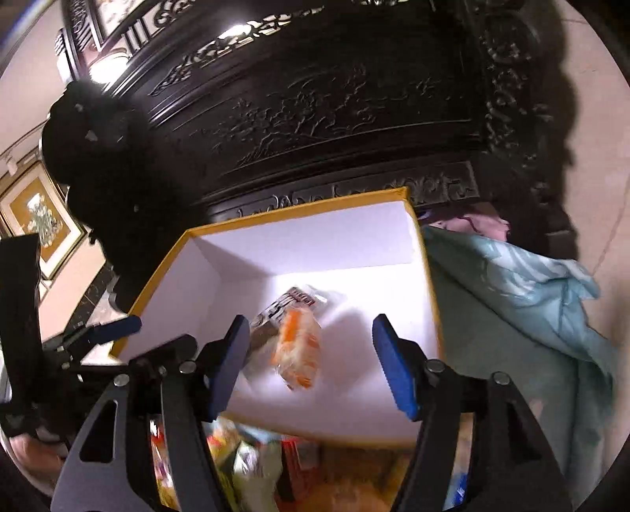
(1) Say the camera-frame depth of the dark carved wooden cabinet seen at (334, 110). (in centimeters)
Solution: 27.3 cm
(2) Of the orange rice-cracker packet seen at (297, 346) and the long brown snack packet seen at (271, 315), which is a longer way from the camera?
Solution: The long brown snack packet
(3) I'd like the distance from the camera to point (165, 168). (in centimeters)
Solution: 35.5 cm
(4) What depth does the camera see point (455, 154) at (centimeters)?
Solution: 28.1 cm
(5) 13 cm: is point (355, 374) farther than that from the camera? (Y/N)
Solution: Y
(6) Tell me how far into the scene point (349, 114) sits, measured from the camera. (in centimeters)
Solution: 27.5 cm
